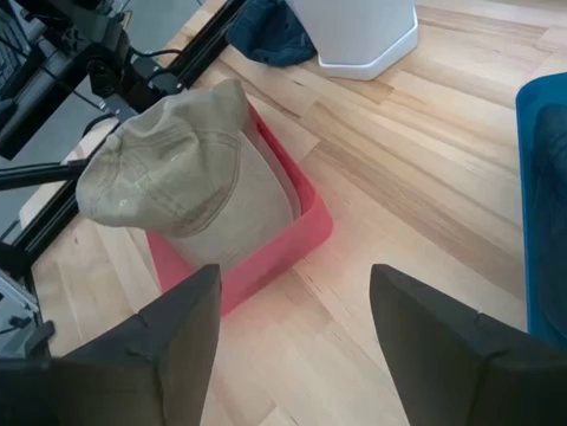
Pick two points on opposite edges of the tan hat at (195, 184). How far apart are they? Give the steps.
Actual span: about 17.6 cm
Edge pixels: (116, 226), (267, 148)
Span in the image = sqrt((267 - 116)^2 + (226 - 148)^2) = 170 px
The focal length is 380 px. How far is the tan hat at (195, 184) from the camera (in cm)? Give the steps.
Depth = focal length * actual span / span in the image = 380 * 17.6 / 170 = 39.3 cm
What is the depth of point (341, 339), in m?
0.348
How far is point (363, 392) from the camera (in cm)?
32.0
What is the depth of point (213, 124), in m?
0.375
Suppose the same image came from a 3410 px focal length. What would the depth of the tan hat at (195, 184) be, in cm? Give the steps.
Depth = focal length * actual span / span in the image = 3410 * 17.6 / 170 = 353.0 cm
